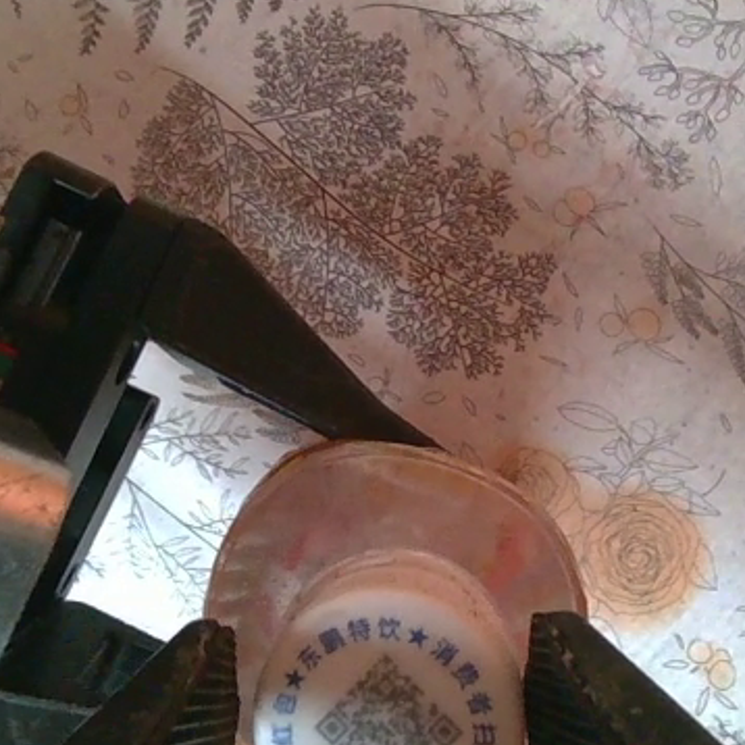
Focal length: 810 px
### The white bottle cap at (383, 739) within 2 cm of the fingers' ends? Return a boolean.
true

